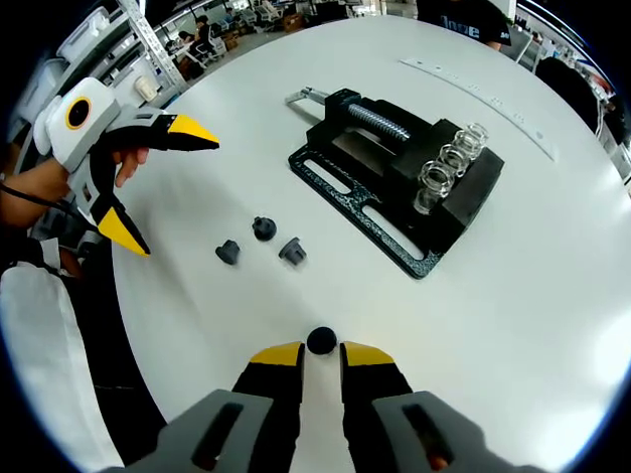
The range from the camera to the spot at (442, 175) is 0.10 m.
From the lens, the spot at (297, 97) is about 0.21 m away.
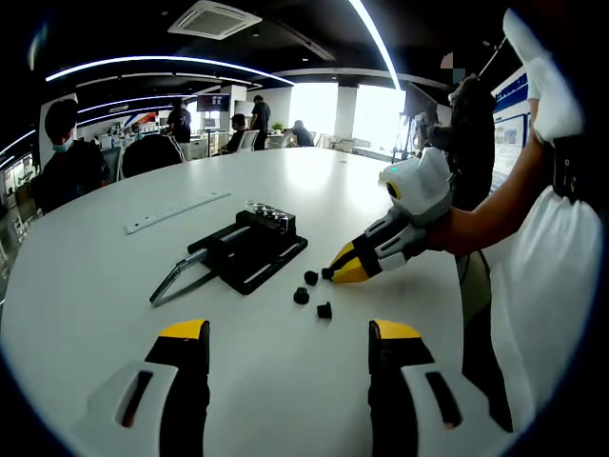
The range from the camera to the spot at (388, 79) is 3.43 m.
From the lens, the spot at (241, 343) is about 0.17 m away.
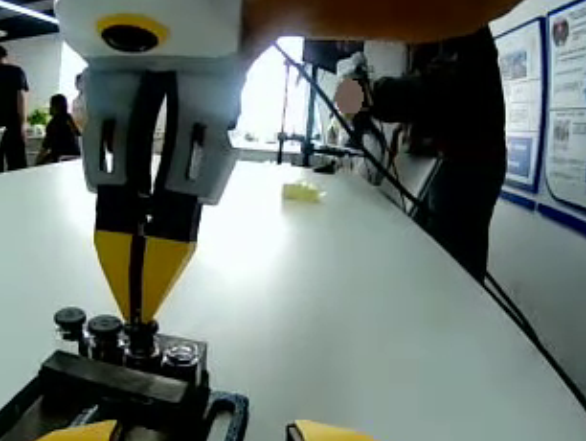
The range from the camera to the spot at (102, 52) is 0.15 m.
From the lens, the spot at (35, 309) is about 0.30 m away.
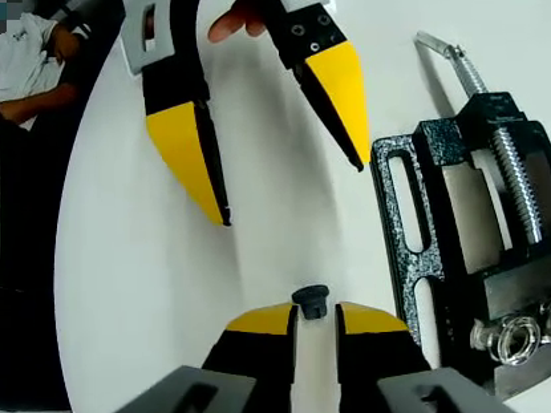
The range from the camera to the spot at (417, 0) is 0.20 m.
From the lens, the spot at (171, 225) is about 0.18 m away.
